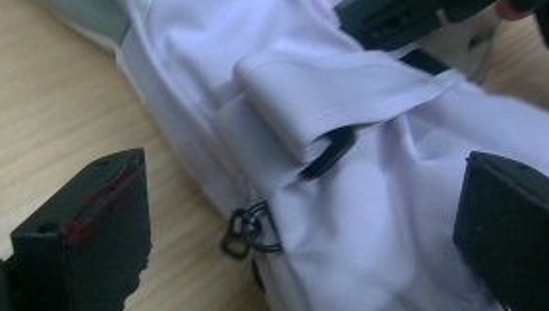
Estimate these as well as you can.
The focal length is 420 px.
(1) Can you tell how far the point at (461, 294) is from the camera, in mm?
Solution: About 93 mm from the camera.
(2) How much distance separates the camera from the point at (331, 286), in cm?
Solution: Its depth is about 9.3 cm.
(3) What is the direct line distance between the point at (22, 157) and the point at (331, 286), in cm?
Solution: Somewhere around 12.2 cm.
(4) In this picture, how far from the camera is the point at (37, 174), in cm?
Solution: Estimated at 14.7 cm.
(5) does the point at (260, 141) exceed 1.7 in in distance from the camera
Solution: Yes
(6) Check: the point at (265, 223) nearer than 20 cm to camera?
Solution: Yes
